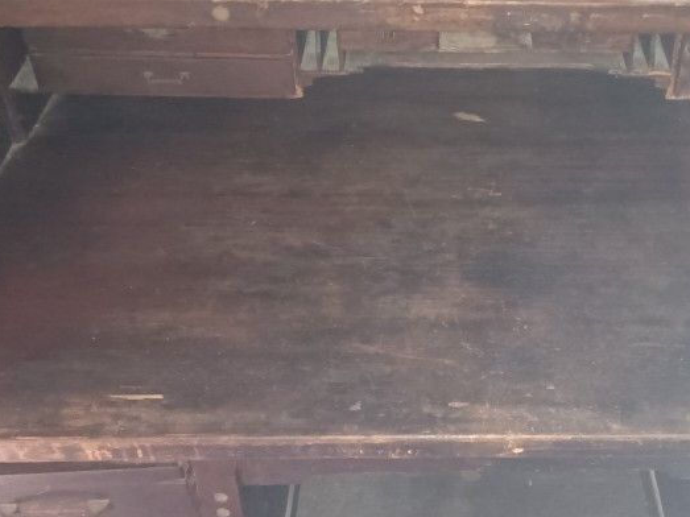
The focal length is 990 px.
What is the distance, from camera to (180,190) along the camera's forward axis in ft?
4.18

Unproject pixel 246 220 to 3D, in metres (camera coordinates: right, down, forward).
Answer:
(-0.12, -0.05, 1.22)

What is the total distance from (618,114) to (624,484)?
0.80 metres

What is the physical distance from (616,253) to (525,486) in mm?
841

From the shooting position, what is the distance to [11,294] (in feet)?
3.74

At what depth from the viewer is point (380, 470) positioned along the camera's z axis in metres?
1.04

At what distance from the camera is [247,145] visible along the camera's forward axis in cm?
134

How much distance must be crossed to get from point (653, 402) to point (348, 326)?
13.1 inches

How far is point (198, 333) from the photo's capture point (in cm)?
108

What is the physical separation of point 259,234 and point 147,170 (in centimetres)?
20

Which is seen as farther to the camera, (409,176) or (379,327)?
(409,176)

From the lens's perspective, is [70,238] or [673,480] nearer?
[70,238]

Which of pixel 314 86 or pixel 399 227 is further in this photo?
pixel 314 86

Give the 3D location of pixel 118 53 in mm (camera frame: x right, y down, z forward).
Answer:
(-297, -271, 1368)

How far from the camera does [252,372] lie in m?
1.03

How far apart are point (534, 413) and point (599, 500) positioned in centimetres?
94

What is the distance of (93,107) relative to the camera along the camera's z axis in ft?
4.69

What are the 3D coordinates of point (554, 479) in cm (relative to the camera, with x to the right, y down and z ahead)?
(40, 42, 185)

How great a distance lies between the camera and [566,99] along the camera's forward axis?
1392mm

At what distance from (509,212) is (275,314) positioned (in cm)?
32

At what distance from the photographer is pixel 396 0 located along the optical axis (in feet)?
3.61
